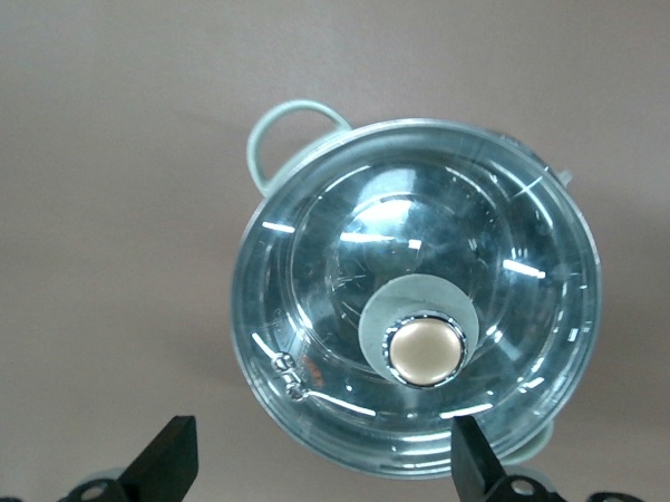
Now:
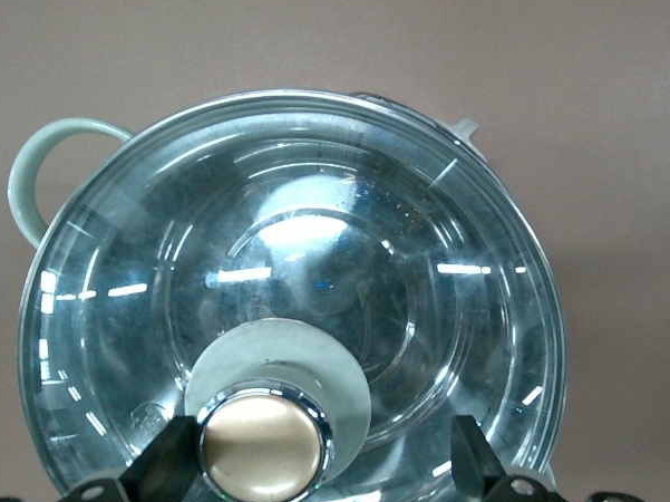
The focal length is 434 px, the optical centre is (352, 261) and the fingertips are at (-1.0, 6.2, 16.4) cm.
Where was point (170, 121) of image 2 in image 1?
[383, 127]
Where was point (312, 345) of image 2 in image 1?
[449, 291]
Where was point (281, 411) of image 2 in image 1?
[441, 328]
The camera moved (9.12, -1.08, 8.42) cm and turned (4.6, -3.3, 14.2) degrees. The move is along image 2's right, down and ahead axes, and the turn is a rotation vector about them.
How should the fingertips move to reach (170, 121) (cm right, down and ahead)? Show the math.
Same point in image 1: (383, 127)
Lens distortion: small
With the camera's turn undone = (383, 127) rotated by (-4.6, 3.3, -14.2) degrees = (378, 157)
Parallax in x = 378 - 170 = 208 px
Pixels from centre = 378 - 352 = 26 px
Depth = (focal length * move right - pixels from centre * move ahead) / parallax = (434 * 9.12 - 26 * 8.42) / 208 = (3958.08 - 218.92) / 208 = 3739.16 / 208 = 18.0 cm
Right of the camera = (x - centre x) * depth / focal length = (170 - 352) * 18.0 / 434 = -7.5 cm
Down from the camera = (y - centre y) * depth / focal length = (121 - 261) * 18.0 / 434 = -5.8 cm
From the fingertips = (right, down, depth) - fingertips = (-7.5, -5.8, 18.0) - (-1.0, 6.2, 16.4) = (-6.5, -12.0, 1.6) cm
Between the fingers? no
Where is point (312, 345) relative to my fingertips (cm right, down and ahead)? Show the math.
Same point in image 1: (449, 291)
Lens distortion: small
With the camera's turn undone = (449, 291) rotated by (-4.6, 3.3, -14.2) degrees = (485, 298)
Parallax in x = 485 - 312 = 173 px
Pixels from centre = 485 - 352 = 133 px
Depth = (focal length * move right - pixels from centre * move ahead) / parallax = (434 * 9.12 - 133 * 8.42) / 173 = (3958.08 - 1119.86) / 173 = 2838.22 / 173 = 16.4 cm
Right of the camera = (x - centre x) * depth / focal length = (312 - 352) * 16.4 / 434 = -1.5 cm
Down from the camera = (y - centre y) * depth / focal length = (345 - 261) * 16.4 / 434 = 3.2 cm
From the fingertips = (right, down, depth) - fingertips = (-1.5, 3.2, 16.4) - (-1.0, 6.2, 16.4) = (-0.5, -3.0, 0.0) cm
Between the fingers? no
